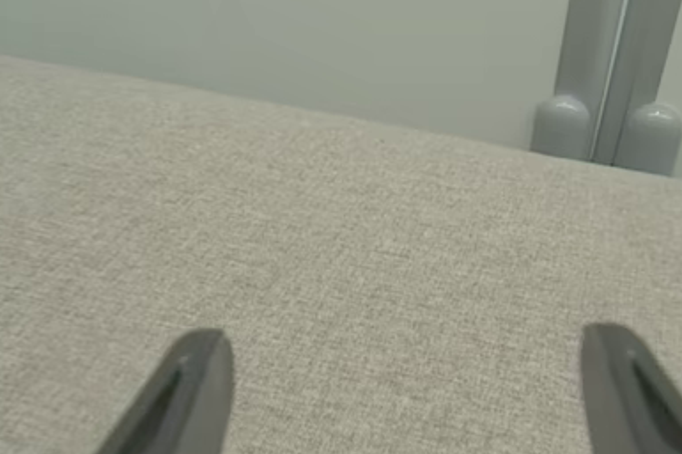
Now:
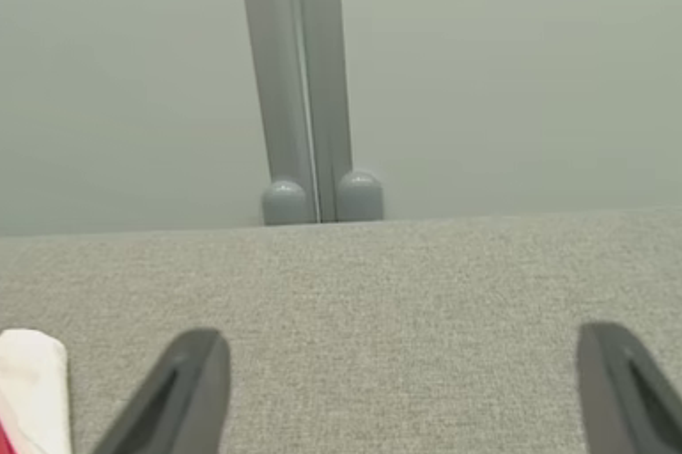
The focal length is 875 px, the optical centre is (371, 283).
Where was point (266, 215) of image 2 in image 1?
[536, 134]
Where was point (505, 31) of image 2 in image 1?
out of view
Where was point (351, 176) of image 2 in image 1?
[649, 109]
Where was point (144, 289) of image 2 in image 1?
[442, 226]
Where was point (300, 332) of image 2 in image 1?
[672, 356]
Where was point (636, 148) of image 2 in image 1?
out of view
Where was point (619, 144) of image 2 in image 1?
out of view
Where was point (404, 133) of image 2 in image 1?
out of view
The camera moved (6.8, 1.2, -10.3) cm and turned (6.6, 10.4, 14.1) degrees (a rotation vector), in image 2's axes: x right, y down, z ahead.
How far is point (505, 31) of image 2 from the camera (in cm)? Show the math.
Same point in image 1: out of view, so can't triangulate
Depth by eye ≈ 64.8 cm
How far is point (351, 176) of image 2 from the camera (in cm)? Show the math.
Same point in image 1: (649, 109)
Lens distortion: small
Without the rotation = (649, 109) rotated by (-6.6, -10.4, -14.1) degrees = (444, 175)
Disparity in x = 444 - 351 = 93 px
Pixels from centre = 444 - 371 = 73 px
Depth = (focal length * move right - pixels from centre * move ahead) / disparity = (875 * 6.8 - 73 * (-10.3)) / 93 = (5950 - (-751.9)) / 93 = 6701.9 / 93 = 72.1 cm
